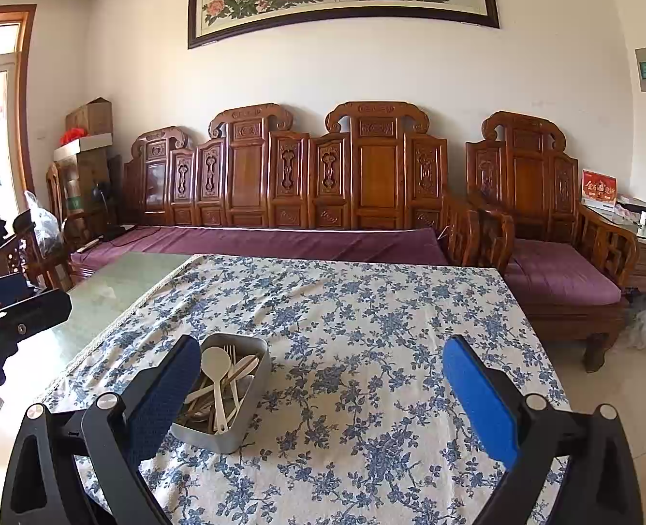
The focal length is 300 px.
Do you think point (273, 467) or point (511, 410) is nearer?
point (511, 410)

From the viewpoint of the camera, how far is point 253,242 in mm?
1381

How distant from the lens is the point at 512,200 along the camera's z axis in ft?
4.16

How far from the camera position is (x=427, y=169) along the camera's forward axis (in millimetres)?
1351

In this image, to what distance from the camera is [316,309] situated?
0.67 metres

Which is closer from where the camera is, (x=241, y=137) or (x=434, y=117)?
(x=434, y=117)

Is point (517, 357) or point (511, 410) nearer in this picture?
point (511, 410)

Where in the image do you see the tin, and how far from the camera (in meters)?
(222, 437), 0.323 meters

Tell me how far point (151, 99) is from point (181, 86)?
27.9 centimetres

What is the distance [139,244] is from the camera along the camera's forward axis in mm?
1443

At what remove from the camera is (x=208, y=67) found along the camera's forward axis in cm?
143.2

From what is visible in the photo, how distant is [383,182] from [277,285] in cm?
89.1

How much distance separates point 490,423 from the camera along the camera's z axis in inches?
2.79

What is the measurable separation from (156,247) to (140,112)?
1081mm

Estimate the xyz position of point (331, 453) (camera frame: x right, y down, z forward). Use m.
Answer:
(0.012, 0.261, 0.346)

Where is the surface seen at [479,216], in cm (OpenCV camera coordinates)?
(55.8, -16.2, 94.7)

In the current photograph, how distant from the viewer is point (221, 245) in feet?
4.50

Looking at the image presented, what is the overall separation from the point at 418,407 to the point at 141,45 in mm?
2505
